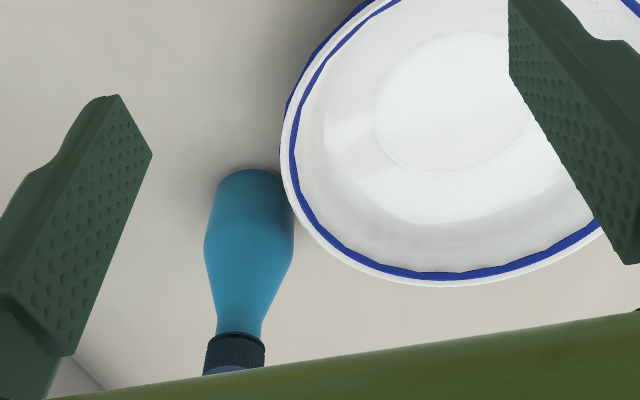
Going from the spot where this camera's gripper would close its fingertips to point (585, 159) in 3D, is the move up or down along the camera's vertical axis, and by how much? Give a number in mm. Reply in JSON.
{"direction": "down", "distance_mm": 24}

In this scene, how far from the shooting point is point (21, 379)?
95 mm

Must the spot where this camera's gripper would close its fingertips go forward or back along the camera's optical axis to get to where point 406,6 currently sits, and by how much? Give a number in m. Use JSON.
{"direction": "forward", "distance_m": 0.114}

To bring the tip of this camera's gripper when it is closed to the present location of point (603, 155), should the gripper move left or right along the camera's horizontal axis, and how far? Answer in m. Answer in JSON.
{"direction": "right", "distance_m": 0.050}

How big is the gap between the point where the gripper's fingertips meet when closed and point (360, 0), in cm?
15.2

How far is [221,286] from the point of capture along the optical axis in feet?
0.937

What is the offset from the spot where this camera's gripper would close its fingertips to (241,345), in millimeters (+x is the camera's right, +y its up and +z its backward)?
(-37, -103, -113)

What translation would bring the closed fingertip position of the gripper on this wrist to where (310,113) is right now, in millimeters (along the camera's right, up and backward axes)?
(-3, 15, -139)

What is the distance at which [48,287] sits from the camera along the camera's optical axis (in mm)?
101

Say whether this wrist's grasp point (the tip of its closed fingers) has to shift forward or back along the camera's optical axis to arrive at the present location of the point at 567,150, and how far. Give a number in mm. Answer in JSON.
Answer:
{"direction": "back", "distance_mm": 36}

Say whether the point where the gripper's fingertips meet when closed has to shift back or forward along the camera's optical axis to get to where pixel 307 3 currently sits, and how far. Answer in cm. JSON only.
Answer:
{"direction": "forward", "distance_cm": 13.1}

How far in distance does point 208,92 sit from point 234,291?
118 millimetres

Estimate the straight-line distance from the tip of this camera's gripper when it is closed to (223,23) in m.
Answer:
0.160

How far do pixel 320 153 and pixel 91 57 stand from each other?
0.140 m

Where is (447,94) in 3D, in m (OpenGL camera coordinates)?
(0.074, 0.062, -0.303)

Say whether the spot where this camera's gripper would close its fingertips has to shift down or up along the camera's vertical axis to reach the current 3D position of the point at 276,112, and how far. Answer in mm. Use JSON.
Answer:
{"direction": "up", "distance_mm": 22}

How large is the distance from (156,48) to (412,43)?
141 millimetres

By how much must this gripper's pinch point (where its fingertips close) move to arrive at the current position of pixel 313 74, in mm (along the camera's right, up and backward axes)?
(-1, 26, -96)

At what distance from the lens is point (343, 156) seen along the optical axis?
31.9 centimetres

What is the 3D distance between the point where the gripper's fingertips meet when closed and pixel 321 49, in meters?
0.094
